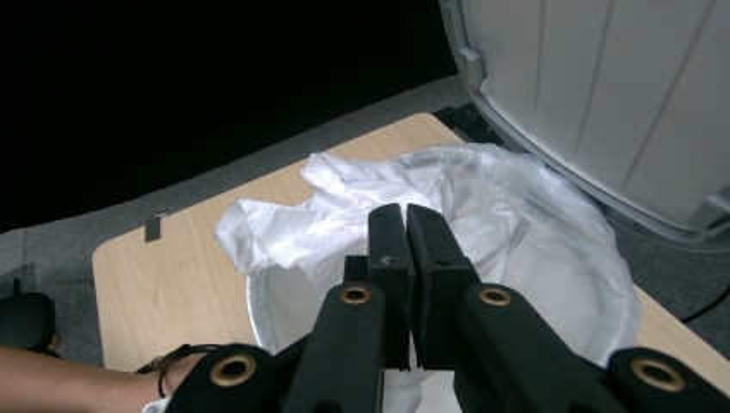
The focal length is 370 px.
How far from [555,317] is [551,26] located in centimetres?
17.8

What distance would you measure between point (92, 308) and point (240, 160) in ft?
2.333

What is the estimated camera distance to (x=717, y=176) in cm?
15.4

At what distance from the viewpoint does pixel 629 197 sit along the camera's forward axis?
0.209 meters

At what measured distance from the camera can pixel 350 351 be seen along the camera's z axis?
0.056 metres

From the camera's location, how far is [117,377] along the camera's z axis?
1.157 feet

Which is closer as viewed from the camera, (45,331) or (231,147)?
(45,331)

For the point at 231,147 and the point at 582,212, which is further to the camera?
the point at 231,147

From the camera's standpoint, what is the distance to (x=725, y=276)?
3.954ft

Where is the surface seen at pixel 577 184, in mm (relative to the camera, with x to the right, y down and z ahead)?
(134, -14, 233)

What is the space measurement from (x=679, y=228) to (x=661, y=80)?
0.086 metres

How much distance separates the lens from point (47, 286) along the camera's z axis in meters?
1.281

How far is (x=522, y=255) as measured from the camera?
0.272 metres

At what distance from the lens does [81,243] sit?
1388mm

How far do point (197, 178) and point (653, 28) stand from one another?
1.513m

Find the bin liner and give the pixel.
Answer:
[345,214]

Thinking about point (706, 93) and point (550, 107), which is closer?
point (706, 93)

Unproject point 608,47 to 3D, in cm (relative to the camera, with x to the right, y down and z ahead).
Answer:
(10.5, -6.9, 15.8)
